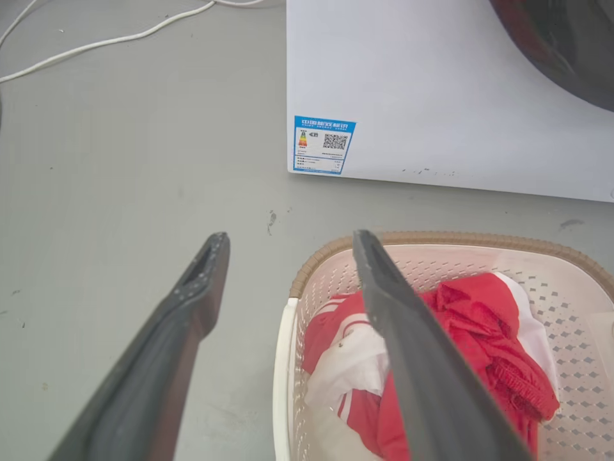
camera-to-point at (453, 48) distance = 252 millimeters
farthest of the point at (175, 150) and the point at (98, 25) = The point at (98, 25)
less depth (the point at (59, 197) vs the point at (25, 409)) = The point at (25, 409)
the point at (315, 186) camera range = 496 millimeters
